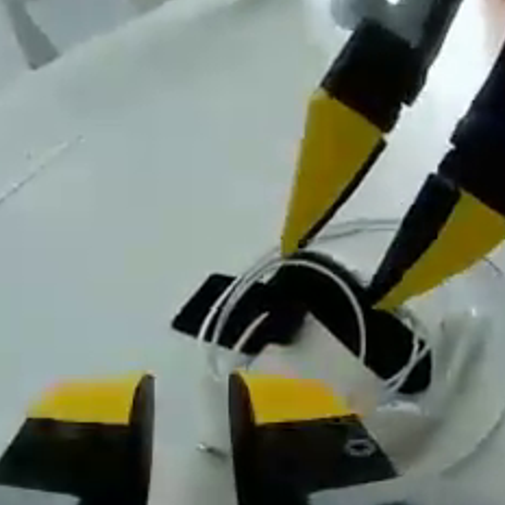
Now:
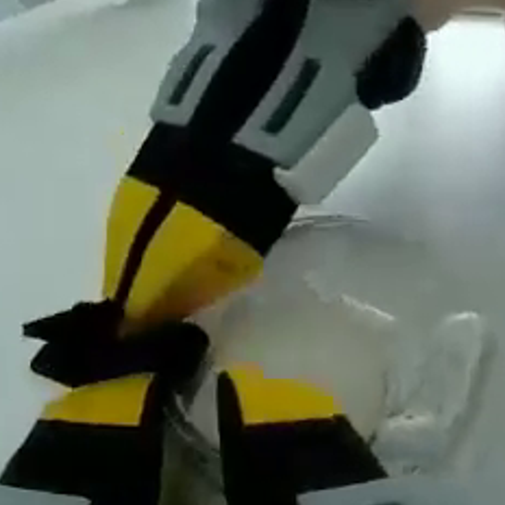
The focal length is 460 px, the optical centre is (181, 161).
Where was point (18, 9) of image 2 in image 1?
[134, 13]
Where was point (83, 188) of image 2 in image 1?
[216, 177]
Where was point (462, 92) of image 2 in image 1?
out of view
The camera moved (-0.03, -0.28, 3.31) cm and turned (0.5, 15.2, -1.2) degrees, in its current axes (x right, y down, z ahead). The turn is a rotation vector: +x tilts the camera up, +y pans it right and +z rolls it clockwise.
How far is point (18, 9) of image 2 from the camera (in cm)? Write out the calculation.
In image 1: (134, 13)
Lens distortion: too large to triangulate
Depth ~ 136.2 cm
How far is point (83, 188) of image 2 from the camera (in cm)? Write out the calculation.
In image 1: (216, 177)
Lens distortion: small
With the camera's turn undone = (216, 177) rotated by (-0.5, -15.2, 1.2) degrees = (92, 181)
Disparity in x = 92 - 83 = 9 px, too small to triangulate
Depth ~ 24.0 cm
